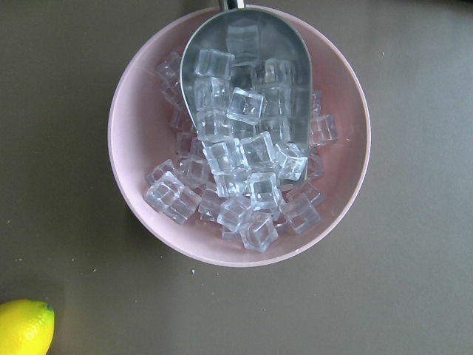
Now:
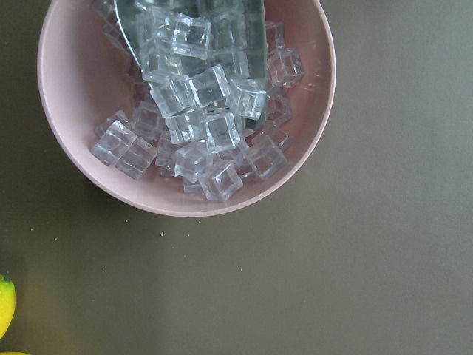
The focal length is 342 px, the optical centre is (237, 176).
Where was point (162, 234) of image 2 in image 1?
[193, 271]
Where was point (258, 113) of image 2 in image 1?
[297, 174]
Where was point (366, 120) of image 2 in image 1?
[388, 176]
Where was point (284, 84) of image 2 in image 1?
[318, 145]
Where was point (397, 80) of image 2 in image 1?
[418, 141]
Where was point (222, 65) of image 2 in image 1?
[269, 131]
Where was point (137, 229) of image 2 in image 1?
[170, 265]
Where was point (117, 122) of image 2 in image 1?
[168, 172]
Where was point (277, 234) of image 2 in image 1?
[300, 278]
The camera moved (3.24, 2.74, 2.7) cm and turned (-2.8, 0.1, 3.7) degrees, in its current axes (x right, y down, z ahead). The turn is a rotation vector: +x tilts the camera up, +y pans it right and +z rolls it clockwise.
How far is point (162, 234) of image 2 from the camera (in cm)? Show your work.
Same point in image 1: (193, 271)
Lens distortion: small
Corrected for the turn = (193, 271) rotated by (2.8, -0.1, -3.7) degrees = (199, 256)
Disparity in x = 199 - 162 = 37 px
Pixels from centre = 199 - 237 = -38 px
Depth = (focal length · move right - pixels from centre · move ahead) / disparity = (342 · 3.24 - (-38) · 2.7) / 37 = (1108.08 - (-102.6)) / 37 = 1210.68 / 37 = 32.7 cm
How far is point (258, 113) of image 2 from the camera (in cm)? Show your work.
Same point in image 1: (297, 174)
Lens distortion: small
Corrected for the turn = (297, 174) rotated by (2.8, -0.1, -3.7) degrees = (296, 153)
Disparity in y = 153 - 113 = 40 px
Pixels from centre = 153 - 176 = -23 px
Depth = (focal length · move down - pixels from centre · move ahead) / disparity = (342 · 2.74 - (-23) · 2.7) / 40 = (937.08 - (-62.1)) / 40 = 999.18 / 40 = 25.0 cm
